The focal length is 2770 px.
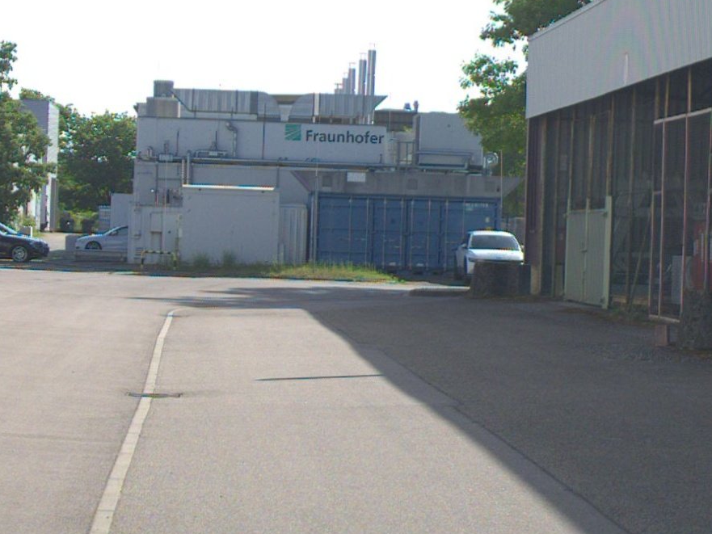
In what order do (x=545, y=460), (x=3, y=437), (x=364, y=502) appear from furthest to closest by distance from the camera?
1. (x=3, y=437)
2. (x=545, y=460)
3. (x=364, y=502)

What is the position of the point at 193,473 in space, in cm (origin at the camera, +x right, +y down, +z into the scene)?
(-100, 126, 1694)

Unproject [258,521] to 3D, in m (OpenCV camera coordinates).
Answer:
(-0.50, 1.28, 14.07)

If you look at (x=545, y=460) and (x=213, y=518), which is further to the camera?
(x=545, y=460)

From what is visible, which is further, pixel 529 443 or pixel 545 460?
pixel 529 443

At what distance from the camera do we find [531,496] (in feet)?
50.3

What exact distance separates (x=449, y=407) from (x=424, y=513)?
8332 millimetres

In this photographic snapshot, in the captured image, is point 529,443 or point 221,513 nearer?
point 221,513

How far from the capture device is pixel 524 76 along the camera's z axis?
70846 mm

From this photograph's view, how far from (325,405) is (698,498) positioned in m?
8.45

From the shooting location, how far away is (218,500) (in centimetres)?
1527

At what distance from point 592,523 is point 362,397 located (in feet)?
34.8

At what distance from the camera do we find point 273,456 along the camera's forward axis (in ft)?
59.8

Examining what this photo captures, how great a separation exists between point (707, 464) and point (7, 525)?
5.58 m

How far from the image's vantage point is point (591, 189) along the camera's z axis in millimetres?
60849

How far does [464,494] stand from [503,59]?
185 feet

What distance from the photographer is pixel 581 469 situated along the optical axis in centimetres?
1697

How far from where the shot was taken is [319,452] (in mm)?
18413

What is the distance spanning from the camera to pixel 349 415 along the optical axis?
2188cm

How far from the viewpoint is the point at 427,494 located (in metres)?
15.5

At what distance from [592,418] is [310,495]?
6422mm

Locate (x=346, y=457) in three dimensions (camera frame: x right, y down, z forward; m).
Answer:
(-0.07, 1.24, 18.06)

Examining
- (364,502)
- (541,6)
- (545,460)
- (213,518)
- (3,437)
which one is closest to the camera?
(213,518)
